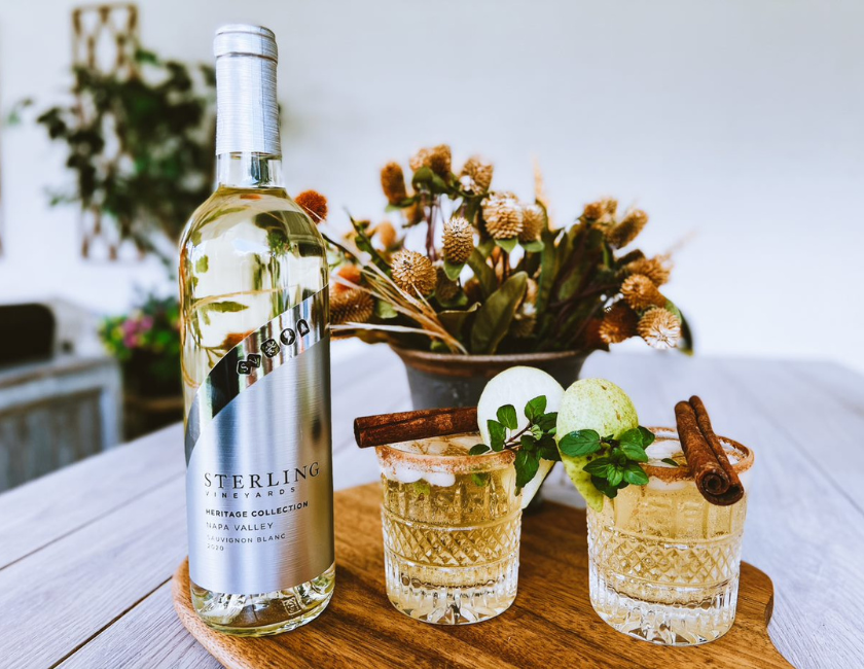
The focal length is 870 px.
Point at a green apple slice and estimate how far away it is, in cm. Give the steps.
Pixel: (518, 397)
Endpoints: (514, 367), (527, 505)
Size in the image = sqrt((527 - 514)^2 + (505 - 367)^2) = 139 px
Physical size: about 7.3 cm
Depth = focal length * physical size / size in the image = 870 * 7.3 / 139 = 45.7 cm
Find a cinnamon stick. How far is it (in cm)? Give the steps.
Pixel: (414, 425)
Endpoints: (354, 432), (476, 418)
Size in the image = sqrt((476 - 354)^2 + (432 - 418)^2) = 123 px
Physical size: about 6.5 cm
Depth = focal length * physical size / size in the image = 870 * 6.5 / 123 = 46.0 cm
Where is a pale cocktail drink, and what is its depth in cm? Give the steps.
Pixel: (668, 552)
Endpoints: (653, 640), (674, 432)
Size in the image = sqrt((674 - 653)^2 + (640 - 432)^2) = 209 px
Physical size: about 10.5 cm
Depth = focal length * physical size / size in the image = 870 * 10.5 / 209 = 43.7 cm
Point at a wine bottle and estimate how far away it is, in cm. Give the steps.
Pixel: (257, 371)
Endpoints: (245, 29), (261, 634)
Size in the image = sqrt((261 - 245)^2 + (634 - 29)^2) = 605 px
Physical size: about 30.2 cm
Depth = focal length * physical size / size in the image = 870 * 30.2 / 605 = 43.4 cm
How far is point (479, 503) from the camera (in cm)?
45.5
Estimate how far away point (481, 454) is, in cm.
44.3
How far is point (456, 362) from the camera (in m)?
0.526
